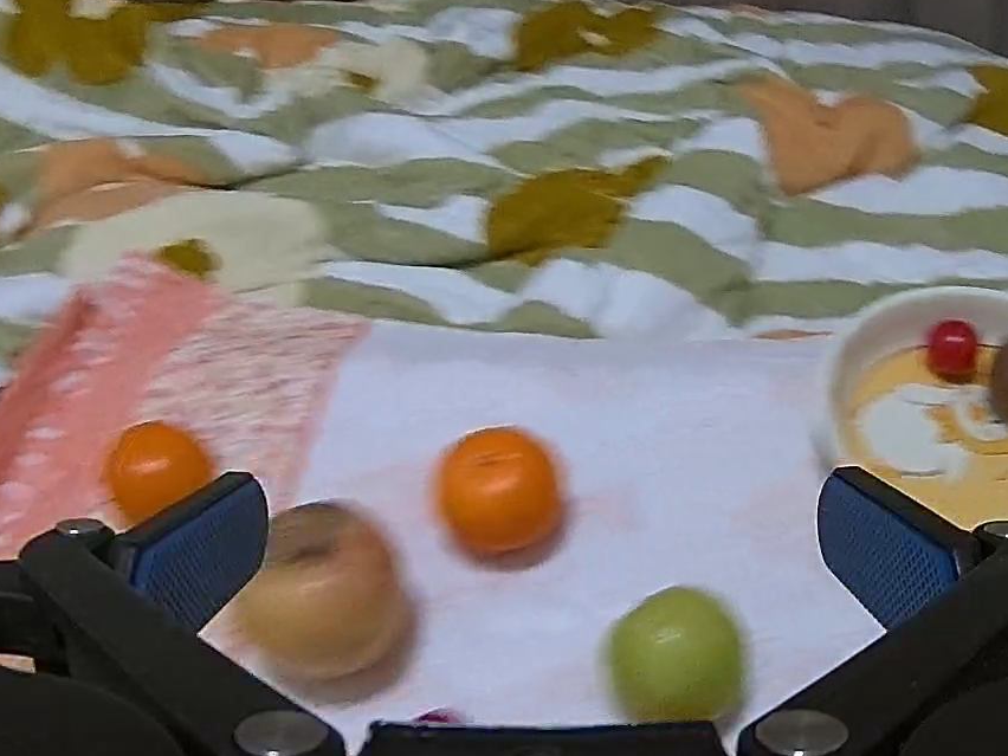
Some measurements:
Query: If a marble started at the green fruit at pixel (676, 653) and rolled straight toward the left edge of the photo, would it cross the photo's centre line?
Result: yes
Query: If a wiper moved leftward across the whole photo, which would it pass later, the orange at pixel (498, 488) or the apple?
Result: the apple
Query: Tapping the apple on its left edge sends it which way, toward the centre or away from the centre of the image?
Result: toward the centre
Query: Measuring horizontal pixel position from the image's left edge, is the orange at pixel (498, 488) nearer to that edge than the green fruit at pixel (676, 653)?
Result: yes
